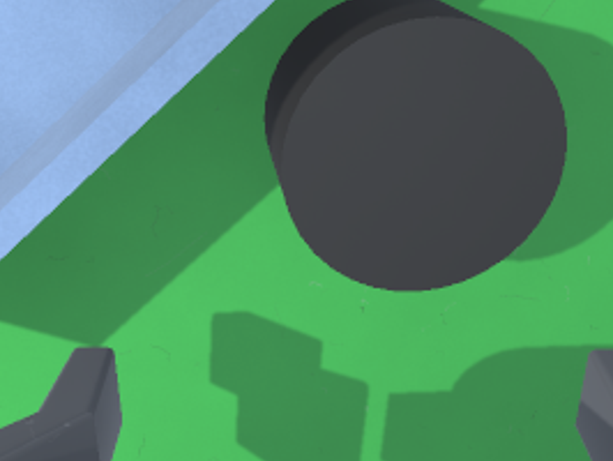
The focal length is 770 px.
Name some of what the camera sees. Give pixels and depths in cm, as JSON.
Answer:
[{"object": "cylinder", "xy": [413, 141], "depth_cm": 13.5}]

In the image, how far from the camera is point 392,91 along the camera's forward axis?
131mm

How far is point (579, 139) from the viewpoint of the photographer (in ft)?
0.57

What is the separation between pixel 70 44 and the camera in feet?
0.47

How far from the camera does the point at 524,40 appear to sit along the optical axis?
6.33 inches

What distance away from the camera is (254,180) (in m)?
0.17

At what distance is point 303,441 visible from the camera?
0.20m
